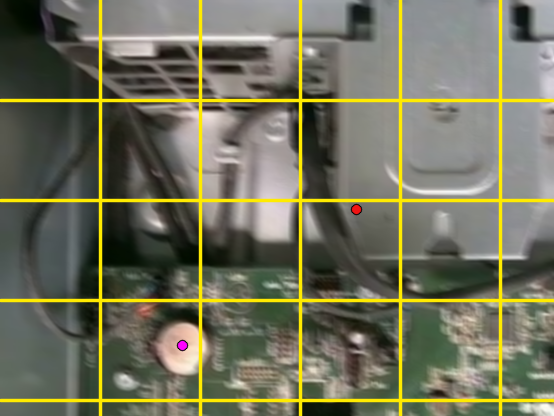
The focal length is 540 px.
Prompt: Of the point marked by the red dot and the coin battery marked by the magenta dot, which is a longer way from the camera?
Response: The coin battery marked by the magenta dot, by depth.

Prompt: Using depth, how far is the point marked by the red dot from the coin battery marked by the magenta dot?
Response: My estimate is 4.2 inches.

